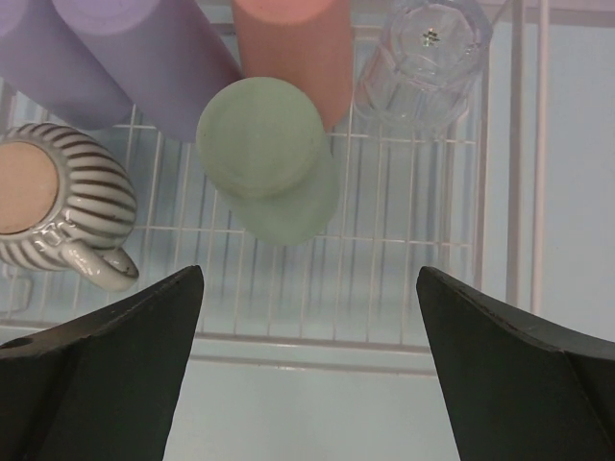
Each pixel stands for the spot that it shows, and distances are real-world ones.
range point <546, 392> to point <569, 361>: 1.0 centimeters
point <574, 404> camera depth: 6.2 centimeters
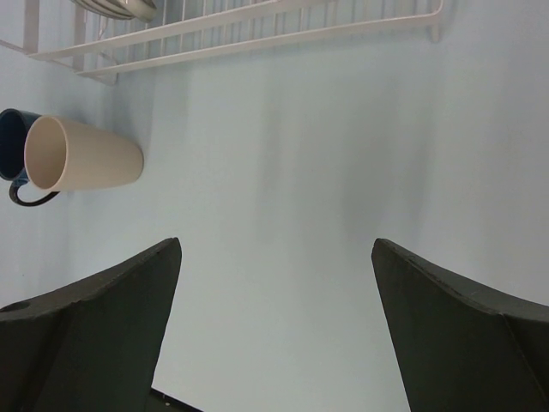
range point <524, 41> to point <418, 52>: 7.2 centimeters
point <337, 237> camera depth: 30.8 centimeters
